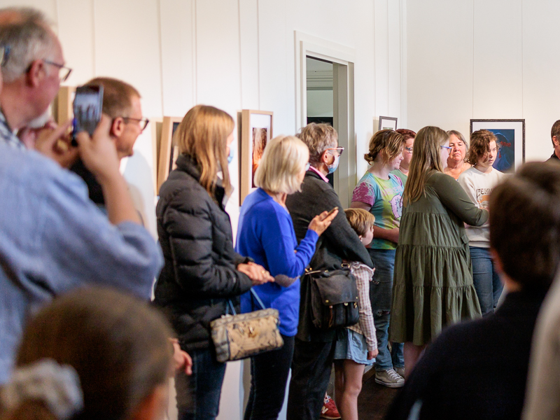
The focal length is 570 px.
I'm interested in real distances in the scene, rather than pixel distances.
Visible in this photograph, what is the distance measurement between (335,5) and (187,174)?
3411 millimetres

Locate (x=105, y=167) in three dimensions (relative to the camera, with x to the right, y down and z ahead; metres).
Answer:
(-0.42, -0.10, 1.39)

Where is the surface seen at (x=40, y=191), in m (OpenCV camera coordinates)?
(-0.43, -0.03, 1.03)

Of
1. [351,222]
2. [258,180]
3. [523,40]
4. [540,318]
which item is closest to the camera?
[540,318]

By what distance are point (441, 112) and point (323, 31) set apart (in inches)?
106

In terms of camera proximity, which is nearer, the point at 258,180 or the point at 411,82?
the point at 258,180

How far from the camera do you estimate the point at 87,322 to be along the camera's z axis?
0.74 metres

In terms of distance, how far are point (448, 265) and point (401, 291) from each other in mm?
380

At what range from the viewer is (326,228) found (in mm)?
3053

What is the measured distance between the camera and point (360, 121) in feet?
19.2

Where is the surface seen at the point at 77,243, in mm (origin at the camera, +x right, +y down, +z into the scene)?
(-374, 63, 1064)

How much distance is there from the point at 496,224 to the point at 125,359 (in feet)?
2.95

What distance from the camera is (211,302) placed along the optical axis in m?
2.42

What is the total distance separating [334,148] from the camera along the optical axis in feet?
11.1

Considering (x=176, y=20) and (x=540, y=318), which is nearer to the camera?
(x=540, y=318)

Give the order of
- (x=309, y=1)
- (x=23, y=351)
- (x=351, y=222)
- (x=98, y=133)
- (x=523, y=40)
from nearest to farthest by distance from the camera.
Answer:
1. (x=23, y=351)
2. (x=98, y=133)
3. (x=351, y=222)
4. (x=309, y=1)
5. (x=523, y=40)

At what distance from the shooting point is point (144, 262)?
1157mm

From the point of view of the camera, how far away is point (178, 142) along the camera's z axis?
2492 mm

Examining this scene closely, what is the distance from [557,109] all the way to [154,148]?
212 inches

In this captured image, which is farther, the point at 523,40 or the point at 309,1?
the point at 523,40

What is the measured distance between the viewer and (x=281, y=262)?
9.06ft

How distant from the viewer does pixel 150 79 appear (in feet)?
9.85

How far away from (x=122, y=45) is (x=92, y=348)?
2352 mm
